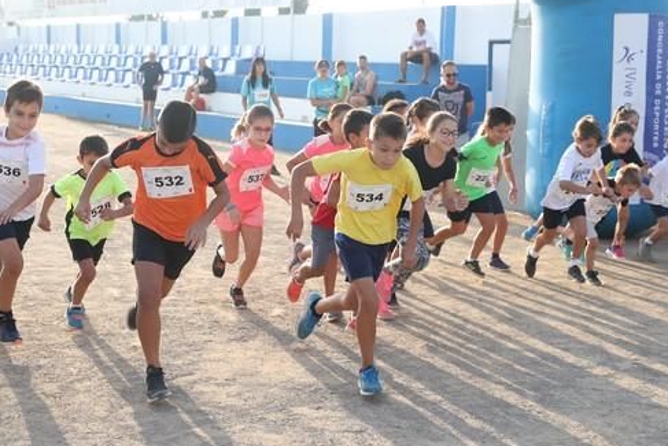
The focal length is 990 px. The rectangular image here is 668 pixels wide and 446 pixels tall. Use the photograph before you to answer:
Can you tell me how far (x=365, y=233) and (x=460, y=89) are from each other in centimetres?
932

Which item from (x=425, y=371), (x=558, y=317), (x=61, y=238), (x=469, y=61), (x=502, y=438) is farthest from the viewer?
(x=469, y=61)

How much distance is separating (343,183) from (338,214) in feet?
0.68

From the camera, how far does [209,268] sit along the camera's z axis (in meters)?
8.56

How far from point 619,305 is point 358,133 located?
2634 millimetres

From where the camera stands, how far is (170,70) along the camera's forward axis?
29.3m

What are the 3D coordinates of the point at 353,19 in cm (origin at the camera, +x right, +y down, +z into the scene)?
(44, -471, 2302)

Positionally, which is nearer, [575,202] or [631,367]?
[631,367]

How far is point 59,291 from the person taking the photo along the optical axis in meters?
7.53

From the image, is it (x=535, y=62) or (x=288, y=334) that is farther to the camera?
(x=535, y=62)

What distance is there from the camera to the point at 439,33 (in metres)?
20.4

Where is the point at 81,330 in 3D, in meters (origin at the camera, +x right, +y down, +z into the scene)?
(-1.67, 0.71, 6.49)

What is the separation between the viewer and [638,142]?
406 inches

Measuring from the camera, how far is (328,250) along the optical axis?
648 centimetres

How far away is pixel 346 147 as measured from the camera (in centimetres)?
703

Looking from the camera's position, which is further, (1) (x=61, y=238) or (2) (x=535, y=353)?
(1) (x=61, y=238)

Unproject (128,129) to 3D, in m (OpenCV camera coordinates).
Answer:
(-4.96, -2.25, 23.73)

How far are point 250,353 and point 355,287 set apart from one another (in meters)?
1.04

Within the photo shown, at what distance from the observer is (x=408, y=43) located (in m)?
21.4

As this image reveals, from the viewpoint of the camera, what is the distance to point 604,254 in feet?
32.2

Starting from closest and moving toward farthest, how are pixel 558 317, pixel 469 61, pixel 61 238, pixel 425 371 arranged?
pixel 425 371 → pixel 558 317 → pixel 61 238 → pixel 469 61

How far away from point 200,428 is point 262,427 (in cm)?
30

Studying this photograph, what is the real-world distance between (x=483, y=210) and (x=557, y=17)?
3.19 meters
